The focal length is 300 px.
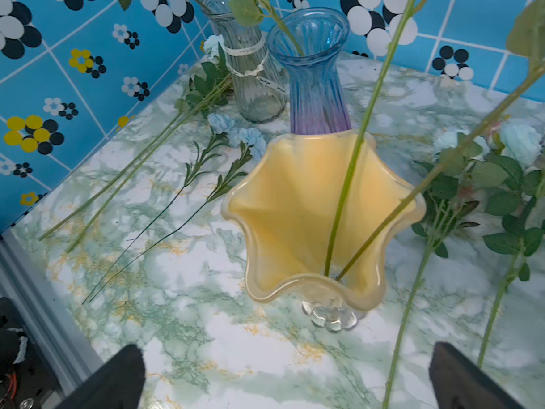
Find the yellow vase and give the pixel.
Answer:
[320,215]

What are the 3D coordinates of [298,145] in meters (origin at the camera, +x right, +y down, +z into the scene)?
(0.024, -0.049, 0.262)

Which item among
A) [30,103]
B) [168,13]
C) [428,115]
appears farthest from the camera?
[168,13]

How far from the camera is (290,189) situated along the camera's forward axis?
0.278m

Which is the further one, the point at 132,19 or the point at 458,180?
the point at 132,19

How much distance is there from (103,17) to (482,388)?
0.808m

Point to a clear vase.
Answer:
[251,75]

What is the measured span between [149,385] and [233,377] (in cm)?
11.1

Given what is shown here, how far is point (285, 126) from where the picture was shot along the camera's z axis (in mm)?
588

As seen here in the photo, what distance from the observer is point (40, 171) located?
0.657 metres

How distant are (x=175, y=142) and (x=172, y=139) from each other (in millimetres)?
14

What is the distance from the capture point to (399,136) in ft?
1.708

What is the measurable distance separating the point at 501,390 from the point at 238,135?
51.0 centimetres

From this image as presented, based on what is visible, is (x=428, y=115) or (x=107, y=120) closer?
(x=428, y=115)

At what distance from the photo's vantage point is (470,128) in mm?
499

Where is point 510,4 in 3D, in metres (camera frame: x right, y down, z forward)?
(0.355, -0.279, 0.425)

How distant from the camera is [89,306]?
47.0 cm

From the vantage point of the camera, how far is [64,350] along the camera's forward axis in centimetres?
44.5

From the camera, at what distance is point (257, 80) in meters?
0.533
